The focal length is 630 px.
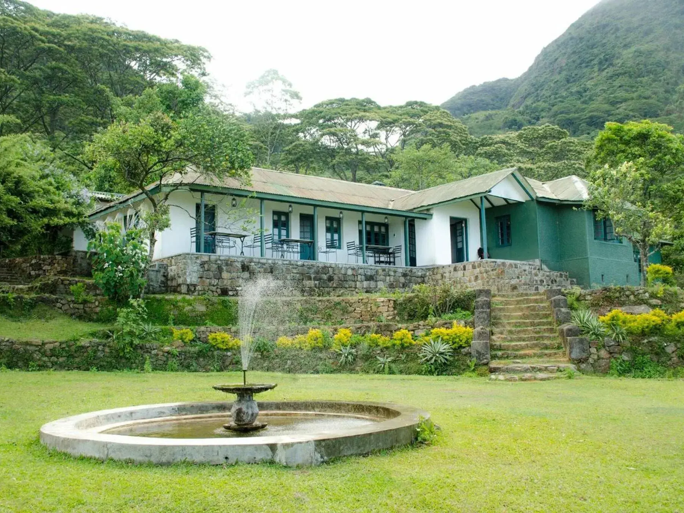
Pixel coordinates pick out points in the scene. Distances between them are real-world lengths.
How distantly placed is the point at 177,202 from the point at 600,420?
17.4 metres

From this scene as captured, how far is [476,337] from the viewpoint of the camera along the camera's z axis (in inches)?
578

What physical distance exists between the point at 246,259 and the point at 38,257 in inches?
314

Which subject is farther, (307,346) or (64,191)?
(64,191)

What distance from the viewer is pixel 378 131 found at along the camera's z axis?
1958 inches

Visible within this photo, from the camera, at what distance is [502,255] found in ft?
86.2

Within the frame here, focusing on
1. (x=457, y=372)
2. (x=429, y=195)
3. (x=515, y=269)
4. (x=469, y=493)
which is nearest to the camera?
(x=469, y=493)

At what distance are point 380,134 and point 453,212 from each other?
24.4 meters

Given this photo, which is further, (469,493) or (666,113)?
(666,113)

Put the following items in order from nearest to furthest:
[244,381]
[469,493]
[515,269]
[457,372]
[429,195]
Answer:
[469,493] → [244,381] → [457,372] → [515,269] → [429,195]

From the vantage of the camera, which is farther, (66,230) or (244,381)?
(66,230)

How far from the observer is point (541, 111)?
70.0 meters

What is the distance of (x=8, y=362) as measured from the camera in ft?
46.3

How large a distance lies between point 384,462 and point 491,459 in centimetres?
105

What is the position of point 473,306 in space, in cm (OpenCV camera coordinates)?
(357, 136, 1699)

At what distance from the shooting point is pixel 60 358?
14474 mm

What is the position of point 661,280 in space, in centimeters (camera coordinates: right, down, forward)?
(1225, 94, 2394)

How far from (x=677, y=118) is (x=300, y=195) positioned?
4894 centimetres

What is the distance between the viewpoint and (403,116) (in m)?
49.5

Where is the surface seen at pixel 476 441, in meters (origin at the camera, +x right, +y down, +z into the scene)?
(1.43, 1.97, 6.67)

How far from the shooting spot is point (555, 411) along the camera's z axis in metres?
8.74

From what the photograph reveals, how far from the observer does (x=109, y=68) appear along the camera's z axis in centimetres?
4117

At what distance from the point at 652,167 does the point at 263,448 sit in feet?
89.6
